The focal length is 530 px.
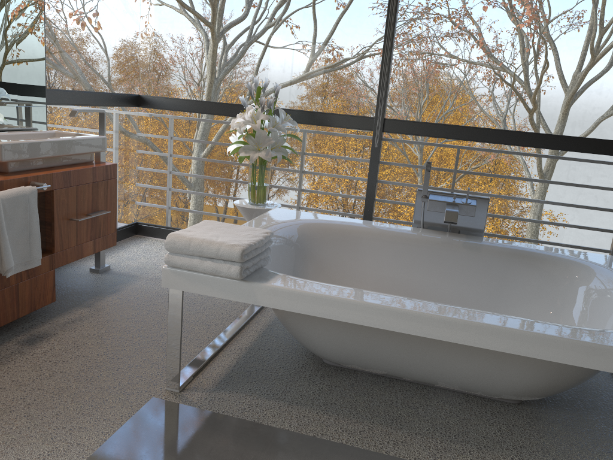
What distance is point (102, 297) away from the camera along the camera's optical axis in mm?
2910

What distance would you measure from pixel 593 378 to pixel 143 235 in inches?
126

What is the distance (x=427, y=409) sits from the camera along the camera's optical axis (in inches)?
82.9

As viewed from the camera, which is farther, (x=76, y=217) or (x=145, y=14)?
(x=145, y=14)

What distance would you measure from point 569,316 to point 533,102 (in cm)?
1274

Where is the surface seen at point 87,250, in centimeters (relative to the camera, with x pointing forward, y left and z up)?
(286, 118, -14)

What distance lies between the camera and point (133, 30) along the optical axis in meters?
6.07

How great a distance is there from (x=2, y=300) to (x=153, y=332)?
0.67 metres

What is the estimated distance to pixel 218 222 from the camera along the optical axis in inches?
85.1

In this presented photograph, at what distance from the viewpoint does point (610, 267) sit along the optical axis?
254 centimetres

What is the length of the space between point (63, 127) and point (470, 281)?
6608mm

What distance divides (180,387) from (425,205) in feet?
5.54

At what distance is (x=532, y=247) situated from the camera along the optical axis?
2805 millimetres

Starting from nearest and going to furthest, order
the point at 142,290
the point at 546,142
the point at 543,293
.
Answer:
the point at 543,293
the point at 142,290
the point at 546,142

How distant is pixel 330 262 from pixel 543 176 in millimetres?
14404

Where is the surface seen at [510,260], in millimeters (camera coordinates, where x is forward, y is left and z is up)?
(2735, -1053, -183)

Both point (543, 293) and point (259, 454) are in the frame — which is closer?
point (259, 454)

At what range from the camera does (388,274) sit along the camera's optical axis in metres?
2.86

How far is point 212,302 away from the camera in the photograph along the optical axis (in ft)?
9.81

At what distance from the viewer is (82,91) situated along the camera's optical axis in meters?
3.37

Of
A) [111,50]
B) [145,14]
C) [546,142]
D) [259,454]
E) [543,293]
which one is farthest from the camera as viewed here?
[145,14]

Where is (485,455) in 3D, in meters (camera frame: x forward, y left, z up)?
(1.85, -0.63, -0.81)

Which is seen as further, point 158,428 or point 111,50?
point 111,50
